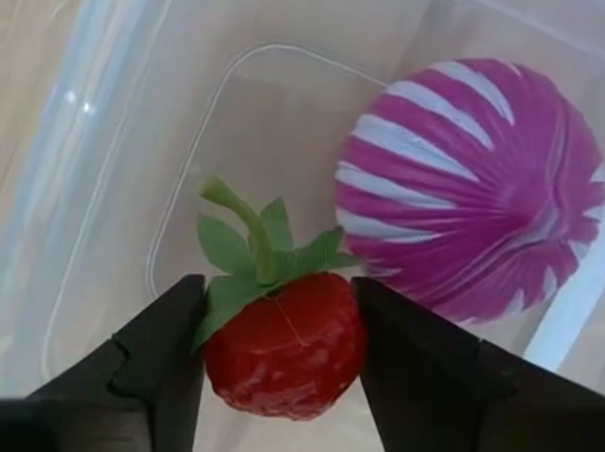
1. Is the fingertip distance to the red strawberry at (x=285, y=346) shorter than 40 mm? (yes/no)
yes
